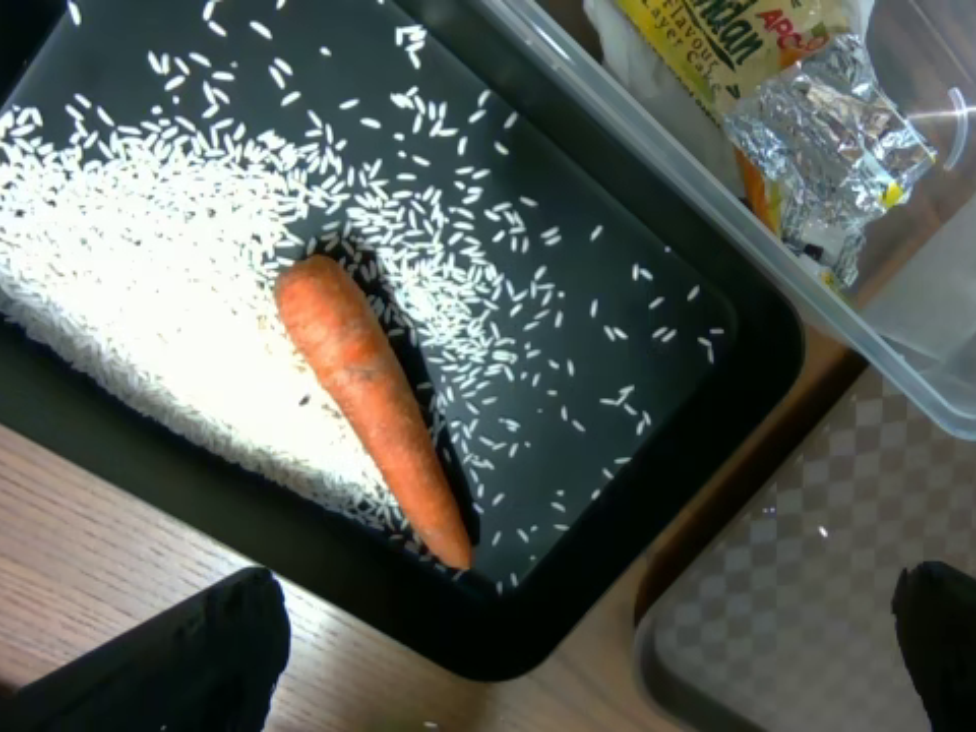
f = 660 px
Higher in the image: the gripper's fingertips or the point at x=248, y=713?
In the image, the gripper's fingertips appear higher than the point at x=248, y=713.
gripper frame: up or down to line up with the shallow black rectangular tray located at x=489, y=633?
The gripper should go down.
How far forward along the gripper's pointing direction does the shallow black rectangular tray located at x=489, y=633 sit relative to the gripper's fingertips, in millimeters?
About 133mm along the axis.
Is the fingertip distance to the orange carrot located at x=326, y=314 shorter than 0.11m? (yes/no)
no
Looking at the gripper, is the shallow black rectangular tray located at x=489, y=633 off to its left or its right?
Left.
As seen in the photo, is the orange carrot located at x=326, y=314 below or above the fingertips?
In the photo, the orange carrot located at x=326, y=314 is above the fingertips.
